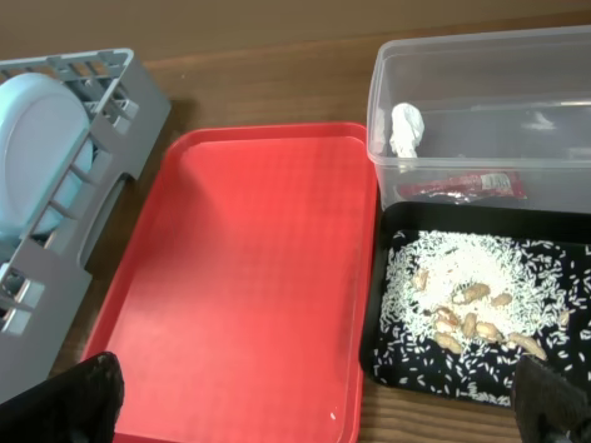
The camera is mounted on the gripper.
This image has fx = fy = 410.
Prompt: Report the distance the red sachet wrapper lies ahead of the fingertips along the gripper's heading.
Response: approx. 28.9 centimetres

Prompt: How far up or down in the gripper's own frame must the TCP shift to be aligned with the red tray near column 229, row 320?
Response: down 20.3 centimetres

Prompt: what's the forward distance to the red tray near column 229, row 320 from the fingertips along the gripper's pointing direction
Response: approx. 27.9 centimetres

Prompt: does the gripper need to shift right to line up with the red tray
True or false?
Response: false

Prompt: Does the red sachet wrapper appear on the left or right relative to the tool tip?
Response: right

